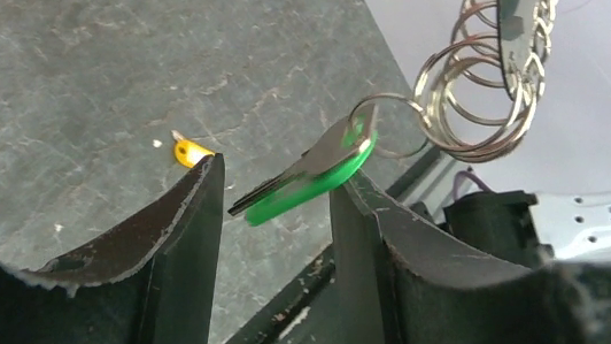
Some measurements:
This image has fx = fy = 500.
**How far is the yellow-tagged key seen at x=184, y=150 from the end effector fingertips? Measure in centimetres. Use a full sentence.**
From the fingertips, the distance to the yellow-tagged key seen at x=184, y=150 comes to 25.1 centimetres.

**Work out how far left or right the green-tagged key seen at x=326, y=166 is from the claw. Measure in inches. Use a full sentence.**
In the left-right direction, the green-tagged key seen at x=326, y=166 is displaced from the claw by 0.5 inches to the right.

